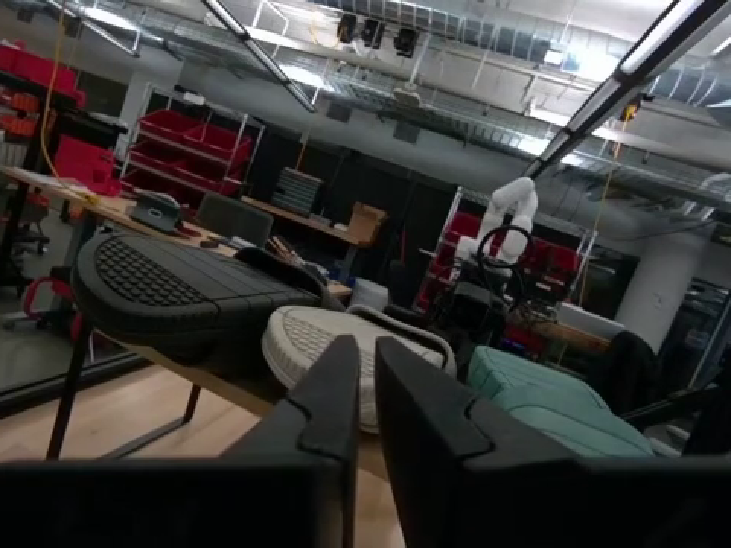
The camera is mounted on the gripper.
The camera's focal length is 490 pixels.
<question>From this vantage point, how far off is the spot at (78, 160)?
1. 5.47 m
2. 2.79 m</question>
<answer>2.</answer>
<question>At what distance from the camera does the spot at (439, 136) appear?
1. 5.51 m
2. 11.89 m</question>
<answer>1.</answer>
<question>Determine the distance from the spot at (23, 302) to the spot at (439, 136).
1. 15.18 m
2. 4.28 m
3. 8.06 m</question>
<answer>2.</answer>
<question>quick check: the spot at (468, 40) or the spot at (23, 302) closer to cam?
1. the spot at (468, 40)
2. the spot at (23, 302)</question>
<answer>2.</answer>
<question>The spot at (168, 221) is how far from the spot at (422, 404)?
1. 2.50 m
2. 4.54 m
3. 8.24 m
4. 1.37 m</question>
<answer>1.</answer>
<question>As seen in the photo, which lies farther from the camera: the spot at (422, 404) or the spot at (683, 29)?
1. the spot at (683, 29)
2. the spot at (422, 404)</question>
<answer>1.</answer>
